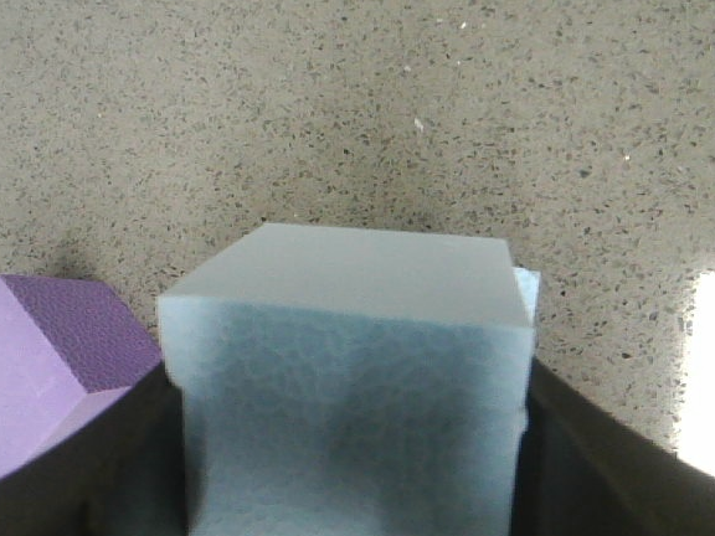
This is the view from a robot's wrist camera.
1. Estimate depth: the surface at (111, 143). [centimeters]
I'd estimate 28.6 centimeters.
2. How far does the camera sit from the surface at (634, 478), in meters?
Depth: 0.074 meters.
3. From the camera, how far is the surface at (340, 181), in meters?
Maybe 0.254 meters.
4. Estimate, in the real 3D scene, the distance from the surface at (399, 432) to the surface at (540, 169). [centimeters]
16.6 centimeters or so.
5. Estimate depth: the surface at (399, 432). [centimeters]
The surface at (399, 432) sits about 9.4 centimeters away.
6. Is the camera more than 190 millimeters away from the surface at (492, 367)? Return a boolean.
False
